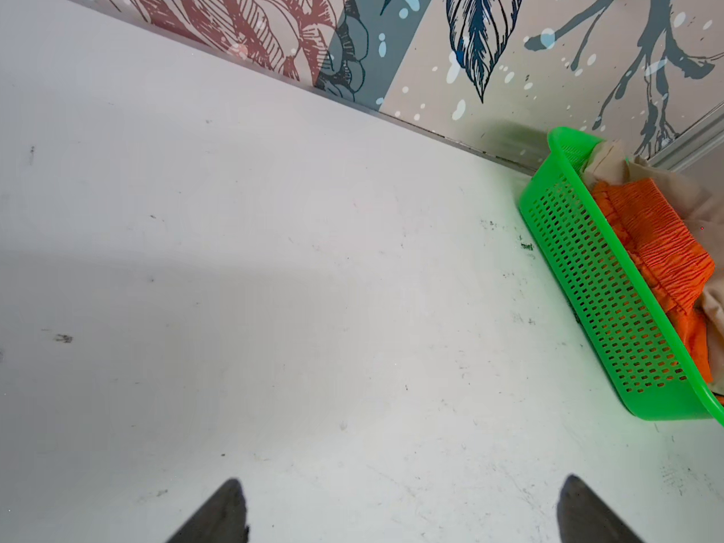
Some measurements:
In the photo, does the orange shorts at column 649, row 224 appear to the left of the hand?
No
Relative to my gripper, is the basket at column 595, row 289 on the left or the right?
Right
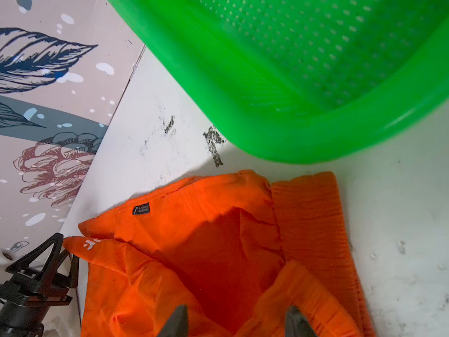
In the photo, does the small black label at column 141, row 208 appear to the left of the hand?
Yes
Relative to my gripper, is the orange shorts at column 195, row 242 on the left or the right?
Left
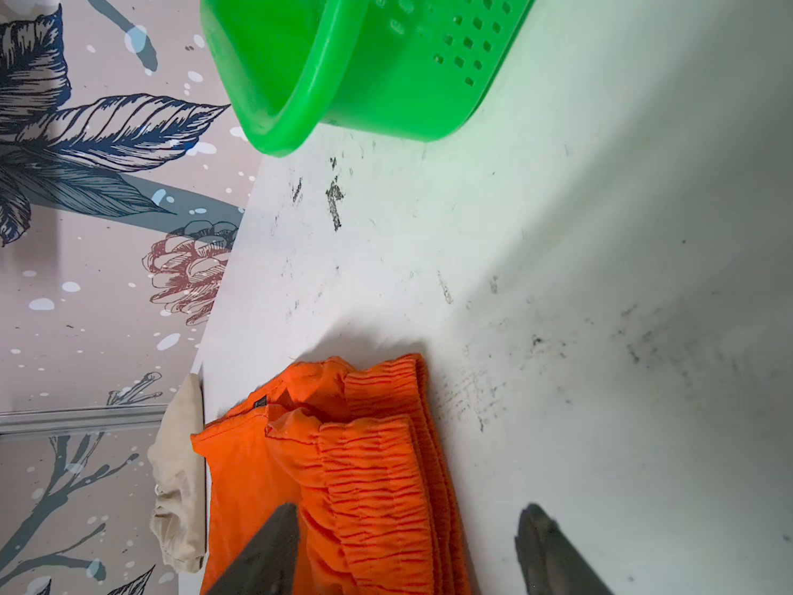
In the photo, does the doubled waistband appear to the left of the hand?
Yes
